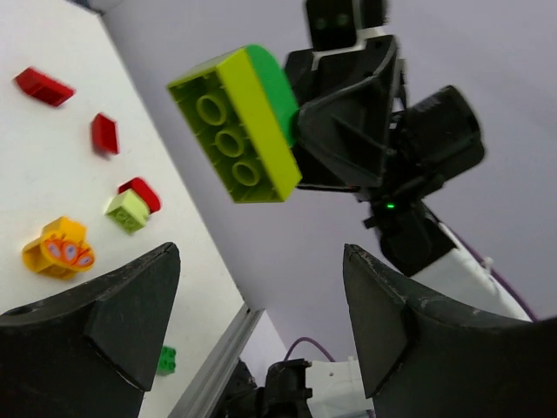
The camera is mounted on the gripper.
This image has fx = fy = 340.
Which way, left or right, should the view swing so the shot moves off the lime brick at (x=221, y=99) and onto the small green brick at (x=128, y=211)?
left
Suppose a leash fixed at the camera lets a toy go as far as the lime brick at (x=221, y=99) at most. Could the toy get to the small green brick at (x=128, y=211)?
no
Trimming the image from the bottom edge upward, which of the lime brick at (x=221, y=99) or the small green brick at (x=128, y=211) stays visible longer?
the lime brick
Sweeping your eyes left to right across the picture, which one do you see second, the small green brick at (x=128, y=211) or the lime brick at (x=221, y=99)?
the lime brick
To drag a selection box from the center of the small green brick at (x=128, y=211) to the center of the lime brick at (x=221, y=99) in top-origin pixel coordinates, would the y displacement be positive or negative?
negative
